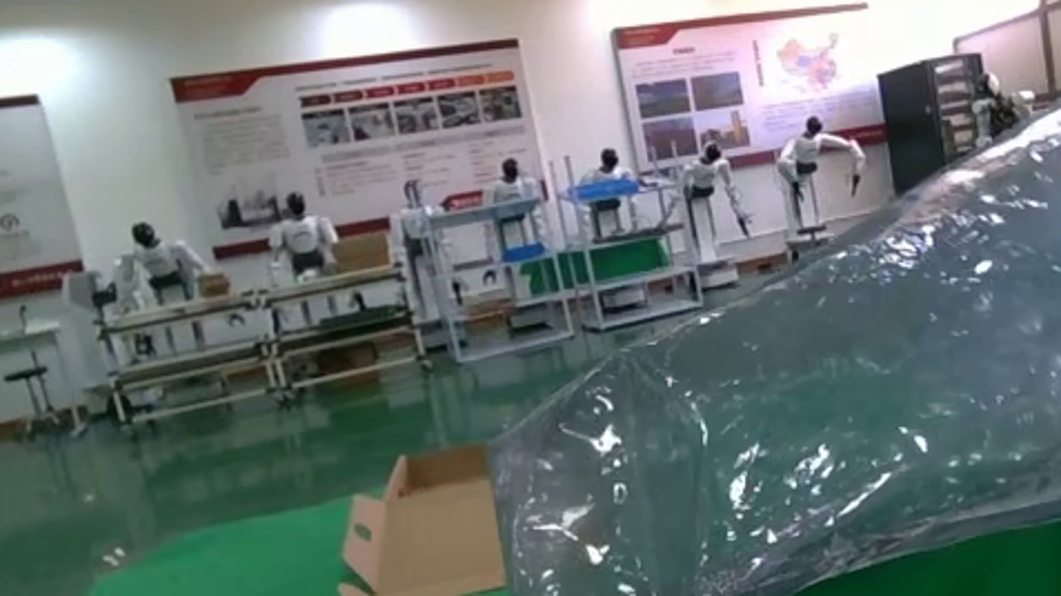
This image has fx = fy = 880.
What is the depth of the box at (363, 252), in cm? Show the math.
Actual size: about 40.7 cm
Endpoints: (334, 257), (387, 248)
Size in the image = sqrt((387 - 334)^2 + (257 - 248)^2) = 54 px
Depth = focal length * actual size / size in the image = 880 * 40.7 / 54 = 663.3 cm
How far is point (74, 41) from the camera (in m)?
7.115
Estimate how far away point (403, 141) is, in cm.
805.5
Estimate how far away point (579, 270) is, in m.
7.180
